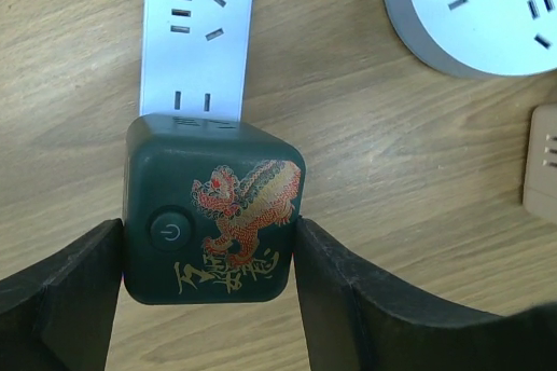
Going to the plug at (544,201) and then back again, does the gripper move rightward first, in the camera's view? yes
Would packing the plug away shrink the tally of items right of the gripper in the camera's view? yes
